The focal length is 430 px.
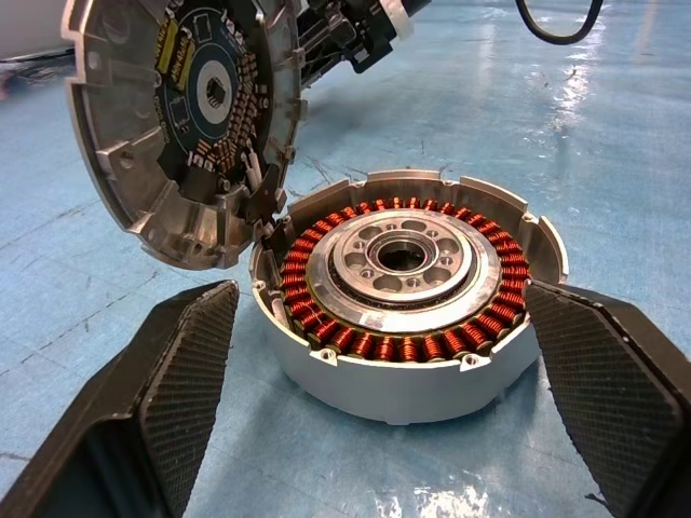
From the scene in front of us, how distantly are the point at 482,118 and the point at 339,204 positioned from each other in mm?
160

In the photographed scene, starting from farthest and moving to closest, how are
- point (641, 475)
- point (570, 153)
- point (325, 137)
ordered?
point (325, 137)
point (570, 153)
point (641, 475)

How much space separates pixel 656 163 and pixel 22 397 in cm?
29.4

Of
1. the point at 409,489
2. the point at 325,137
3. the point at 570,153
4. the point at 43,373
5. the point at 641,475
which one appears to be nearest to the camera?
the point at 641,475

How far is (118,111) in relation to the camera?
0.257 ft

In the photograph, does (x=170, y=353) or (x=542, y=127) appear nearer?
(x=170, y=353)

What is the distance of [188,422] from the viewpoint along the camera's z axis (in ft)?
0.242

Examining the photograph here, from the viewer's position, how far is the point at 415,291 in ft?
0.397

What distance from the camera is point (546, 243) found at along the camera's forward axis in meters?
0.132

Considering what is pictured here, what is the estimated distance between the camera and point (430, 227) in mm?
144

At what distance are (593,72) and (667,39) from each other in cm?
11.3

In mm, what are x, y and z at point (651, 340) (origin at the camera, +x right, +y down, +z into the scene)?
(49, 13, 69)

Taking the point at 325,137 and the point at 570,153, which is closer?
the point at 570,153

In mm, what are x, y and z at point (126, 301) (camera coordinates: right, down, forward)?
(-90, 16, 171)

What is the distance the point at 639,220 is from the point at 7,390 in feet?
0.831

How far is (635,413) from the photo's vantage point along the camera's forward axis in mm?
66

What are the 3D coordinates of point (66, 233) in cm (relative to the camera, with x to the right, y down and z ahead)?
(-14.3, -1.5, 21.2)

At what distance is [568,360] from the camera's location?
0.283 ft

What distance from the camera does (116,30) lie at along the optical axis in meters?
0.074

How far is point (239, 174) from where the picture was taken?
0.130 m

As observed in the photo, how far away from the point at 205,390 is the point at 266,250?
6.6 cm

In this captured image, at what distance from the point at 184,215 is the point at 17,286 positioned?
0.135 m

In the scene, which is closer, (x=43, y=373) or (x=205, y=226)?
(x=205, y=226)
